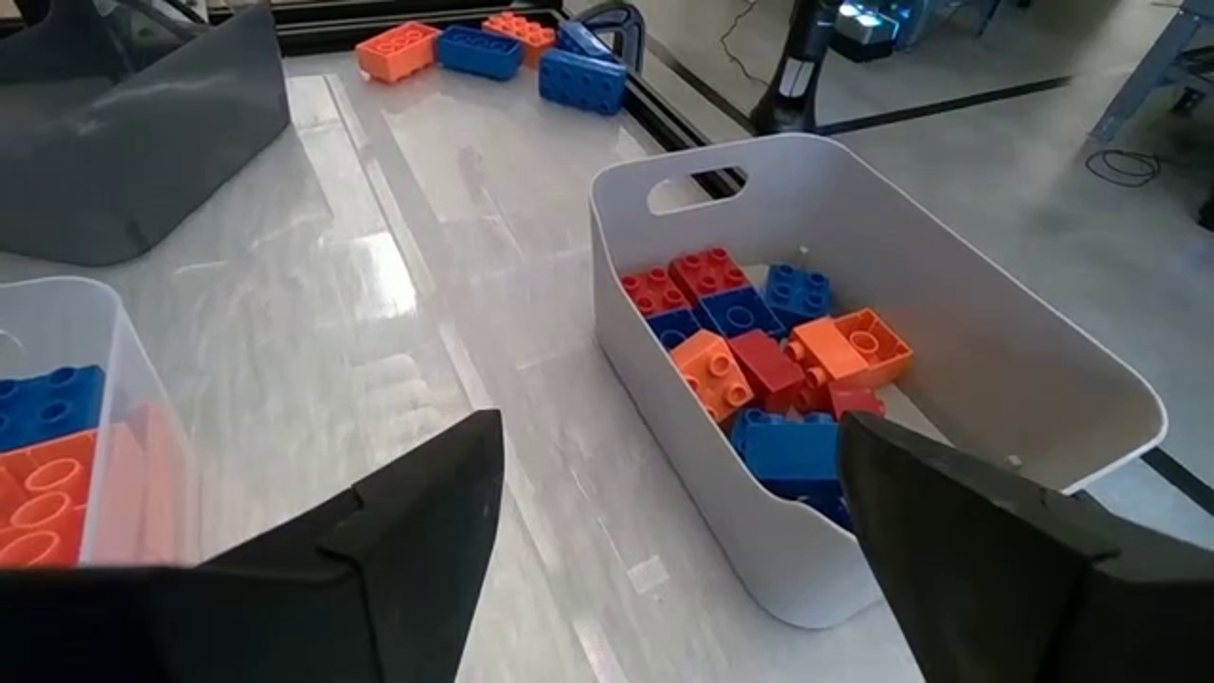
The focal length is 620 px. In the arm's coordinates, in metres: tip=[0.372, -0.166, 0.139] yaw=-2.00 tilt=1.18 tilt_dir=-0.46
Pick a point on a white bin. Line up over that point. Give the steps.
White bin: pixel (1027, 395)
Spot straight below the gripper: below the image
Error right in the image ≈ 0.164 m
Error up in the image ≈ 0.095 m
Image right, in the arm's axes = (cos(yaw), sin(yaw)) = (cos(-2.00), sin(-2.00)) = (-0.416, -0.909)
Image up, in the arm's axes = (-sin(yaw), cos(yaw)) = (0.909, -0.416)
Move = error right * image right + error up * image up = 0.164 * (-0.416, -0.909) + 0.095 * (0.909, -0.416) = (0.018, -0.189) m
Goal = tip + move = (0.372, -0.166) + (0.018, -0.189) = (0.390, -0.355) m
Distance to move = sqrt(0.018^2 + (-0.189)^2) = 0.190 m
Lined up already (within 0.02 m)? 0.190 >= 0.02, so no
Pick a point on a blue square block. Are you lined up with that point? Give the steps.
Blue square block: pixel (52, 401)
Spot straight below the gripper: below the image
Error right in the image ≈ -0.191 m
Error up in the image ≈ 0.068 m
Image right, in the arm's axes = (cos(yaw), sin(yaw)) = (cos(-2.00), sin(-2.00)) = (-0.416, -0.909)
Image up, in the arm's axes = (-sin(yaw), cos(yaw)) = (0.909, -0.416)
Move = error right * image right + error up * image up = -0.191 * (-0.416, -0.909) + 0.068 * (0.909, -0.416) = (0.141, 0.145) m
Goal = tip + move = (0.372, -0.166) + (0.141, 0.145) = (0.513, -0.021) m
Distance to move = sqrt(0.141^2 + 0.145^2) = 0.202 m
Lined up (within 0.02 m)? 0.202 >= 0.02, so no
